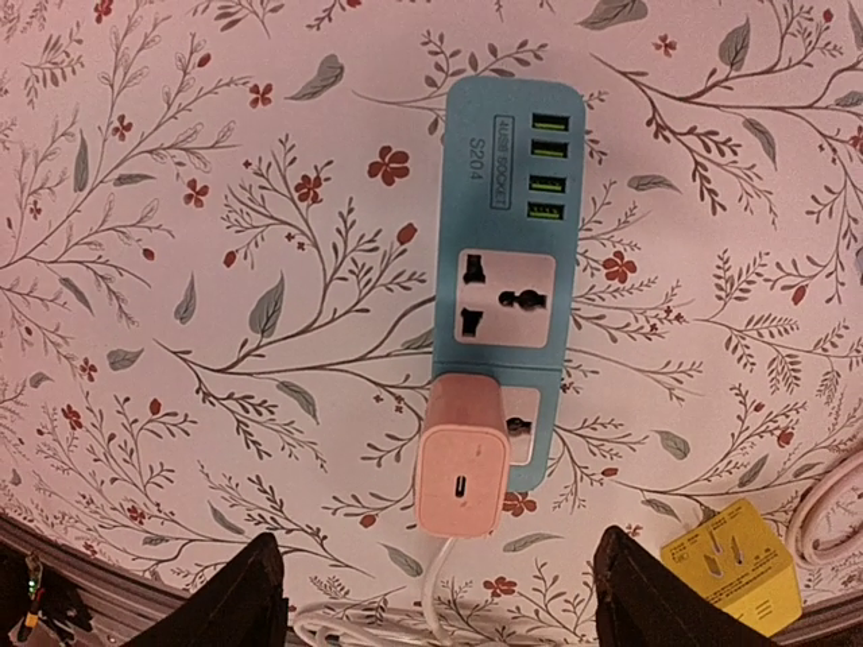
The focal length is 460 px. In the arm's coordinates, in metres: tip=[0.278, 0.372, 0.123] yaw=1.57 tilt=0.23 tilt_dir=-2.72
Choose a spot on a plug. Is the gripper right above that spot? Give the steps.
Plug: pixel (463, 461)
Where the gripper would land: (450, 470)
Offset right in the picture: about 0.004 m
Offset up in the picture: about 0.003 m
Picture right, in the arm's axes = (cos(yaw), sin(yaw)) = (cos(1.57), sin(1.57)) = (0.001, 1.000)
Picture up, in the arm's axes = (-sin(yaw), cos(yaw)) = (-1.000, 0.001)
Move = offset right * picture right + offset up * picture up = 0.004 * (0.001, 1.000) + 0.003 * (-1.000, 0.001) = (-0.003, 0.004) m
Target = tip + move = (0.278, 0.372) + (-0.003, 0.004) = (0.275, 0.376) m
Distance to move = sqrt((-0.003)^2 + 0.004^2) = 0.005 m
Lined up (within 0.02 m)? 0.005 < 0.02, so yes
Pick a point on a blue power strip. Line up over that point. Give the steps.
Blue power strip: pixel (514, 140)
Where the gripper would land: (450, 470)
Offset right in the picture: about 0.021 m
Offset up in the picture: about 0.099 m
Picture right, in the arm's axes = (cos(yaw), sin(yaw)) = (cos(1.57), sin(1.57)) = (0.001, 1.000)
Picture up, in the arm's axes = (-sin(yaw), cos(yaw)) = (-1.000, 0.001)
Move = offset right * picture right + offset up * picture up = 0.021 * (0.001, 1.000) + 0.099 * (-1.000, 0.001) = (-0.099, 0.021) m
Target = tip + move = (0.278, 0.372) + (-0.099, 0.021) = (0.179, 0.393) m
Distance to move = sqrt((-0.099)^2 + 0.021^2) = 0.101 m
Already lined up (within 0.02 m)? 0.101 >= 0.02, so no
